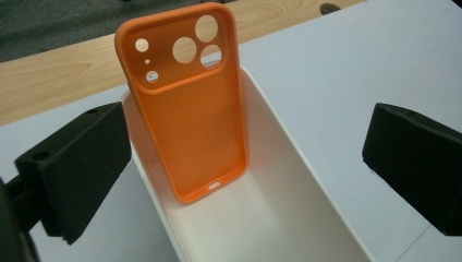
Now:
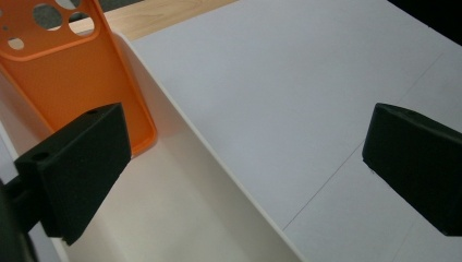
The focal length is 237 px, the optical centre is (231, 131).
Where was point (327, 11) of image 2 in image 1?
[417, 36]
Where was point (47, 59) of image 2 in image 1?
[174, 92]
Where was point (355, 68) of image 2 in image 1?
[446, 108]
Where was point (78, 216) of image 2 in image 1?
on the gripper
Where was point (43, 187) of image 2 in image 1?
on the gripper
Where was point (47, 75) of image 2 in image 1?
[170, 108]
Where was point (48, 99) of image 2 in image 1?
[164, 130]
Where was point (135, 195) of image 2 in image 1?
[222, 229]
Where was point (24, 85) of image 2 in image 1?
[149, 117]
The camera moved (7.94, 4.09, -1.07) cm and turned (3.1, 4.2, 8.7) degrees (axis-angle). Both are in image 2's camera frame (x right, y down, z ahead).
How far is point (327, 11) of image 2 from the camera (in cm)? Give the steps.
In image 1: (417, 36)
Lens distortion: small
With the camera's turn undone = (417, 36) rotated by (-3.1, -4.2, -8.7) degrees = (373, 31)
Shift in x = 373 − 327 = 46 px
Pixels from centre = 373 − 231 = 142 px
Depth = (focal length × move right − pixels from centre × move ahead) ÷ shift = (237 × 7.94 − 142 × (-1.07)) ÷ 46 = (1881.78 − (-151.94)) ÷ 46 = 2033.72 ÷ 46 = 44.2 cm
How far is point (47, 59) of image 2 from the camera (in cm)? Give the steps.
In image 1: (174, 92)
Lens distortion: small
With the camera's turn undone = (174, 92) rotated by (-3.1, -4.2, -8.7) degrees = (151, 115)
Shift in x = 151 − 47 = 104 px
Pixels from centre = 151 − 231 = -80 px
Depth = (focal length × move right − pixels from centre × move ahead) ÷ shift = (237 × 7.94 − (-80) × (-1.07)) ÷ 104 = (1881.78 − 85.6) ÷ 104 = 1796.18 ÷ 104 = 17.3 cm
